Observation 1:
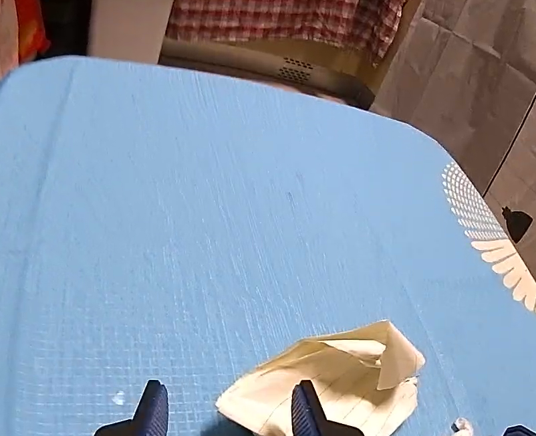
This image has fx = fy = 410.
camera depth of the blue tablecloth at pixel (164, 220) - 21.7 centimeters
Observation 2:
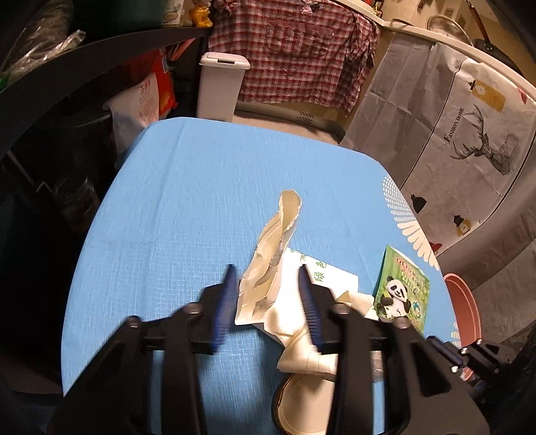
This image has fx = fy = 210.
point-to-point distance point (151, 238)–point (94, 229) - 6.4 centimeters
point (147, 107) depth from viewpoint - 37.8 centimeters
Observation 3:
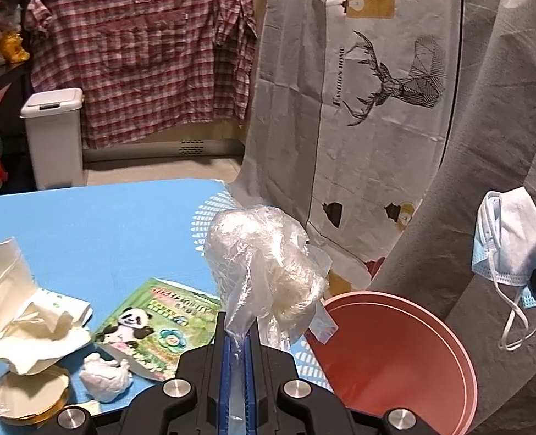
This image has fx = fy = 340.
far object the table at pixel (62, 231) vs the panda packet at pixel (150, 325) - the table
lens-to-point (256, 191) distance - 116.6 centimeters
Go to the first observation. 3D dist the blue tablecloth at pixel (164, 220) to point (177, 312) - 5.8 centimeters
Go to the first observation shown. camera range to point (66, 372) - 13.8 centimeters
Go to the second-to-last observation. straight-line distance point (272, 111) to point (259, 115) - 8.1 centimeters
